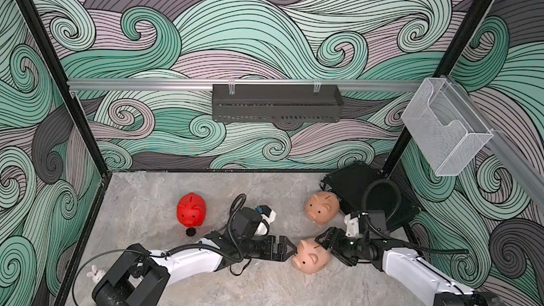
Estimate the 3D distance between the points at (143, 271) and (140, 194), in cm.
68.2
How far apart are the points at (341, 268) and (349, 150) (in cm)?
50.4
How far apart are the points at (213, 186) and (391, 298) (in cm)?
71.9
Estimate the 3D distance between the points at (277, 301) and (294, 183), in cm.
49.8
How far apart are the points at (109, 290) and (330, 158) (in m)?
1.014
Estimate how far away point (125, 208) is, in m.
1.114
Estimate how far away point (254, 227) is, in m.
0.717
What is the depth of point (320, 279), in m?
0.930
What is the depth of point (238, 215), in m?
0.706
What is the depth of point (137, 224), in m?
1.068
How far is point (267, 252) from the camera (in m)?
0.781
